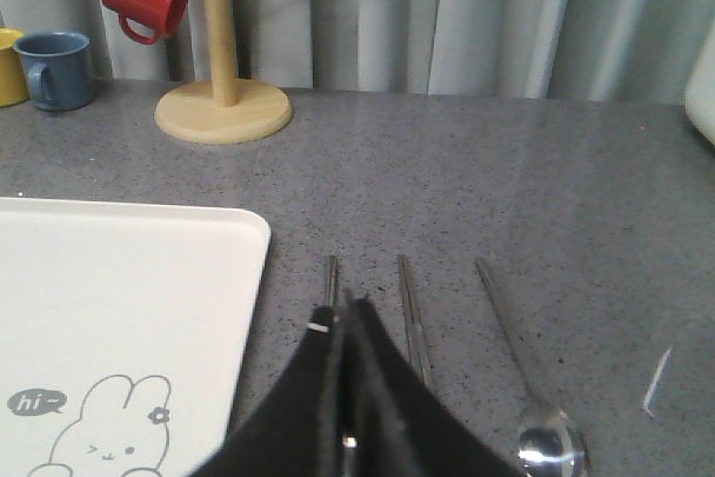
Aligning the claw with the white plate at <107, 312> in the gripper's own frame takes 158 millimeters left and 144 millimeters down.
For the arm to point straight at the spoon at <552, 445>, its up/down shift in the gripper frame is 172 millimeters down.
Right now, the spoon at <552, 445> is 258 millimeters from the gripper tips.
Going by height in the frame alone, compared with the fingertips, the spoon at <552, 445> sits lower.
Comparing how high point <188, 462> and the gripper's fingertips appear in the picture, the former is lower.
